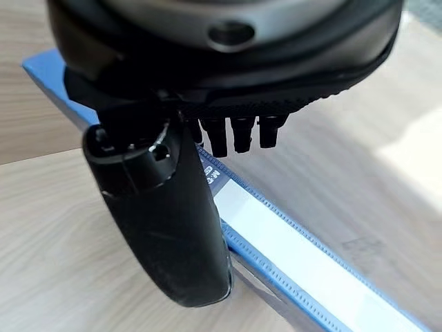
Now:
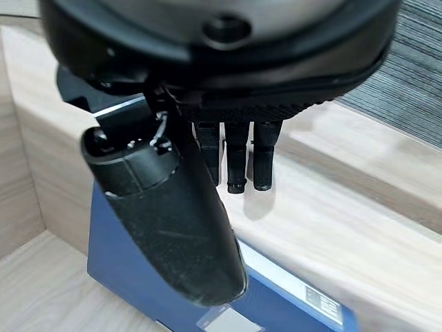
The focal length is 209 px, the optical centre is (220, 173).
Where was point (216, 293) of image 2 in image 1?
on the gripper
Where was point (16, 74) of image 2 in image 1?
out of view
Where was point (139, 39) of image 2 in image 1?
moved
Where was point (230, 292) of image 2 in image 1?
on the gripper
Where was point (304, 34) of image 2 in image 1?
on the gripper
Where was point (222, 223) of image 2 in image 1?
on the gripper
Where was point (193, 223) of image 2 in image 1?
on the gripper
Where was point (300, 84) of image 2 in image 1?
on the gripper
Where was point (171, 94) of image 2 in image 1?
on the gripper
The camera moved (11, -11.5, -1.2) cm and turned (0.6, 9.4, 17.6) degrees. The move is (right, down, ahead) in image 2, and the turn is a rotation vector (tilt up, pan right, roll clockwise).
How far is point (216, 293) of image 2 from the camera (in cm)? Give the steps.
Match in image 1: it moves with the camera, so can't triangulate
Depth by eye ~ 6.8 cm
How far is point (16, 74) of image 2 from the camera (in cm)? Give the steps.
Match in image 1: out of view, so can't triangulate
Depth by eye ~ 24.0 cm
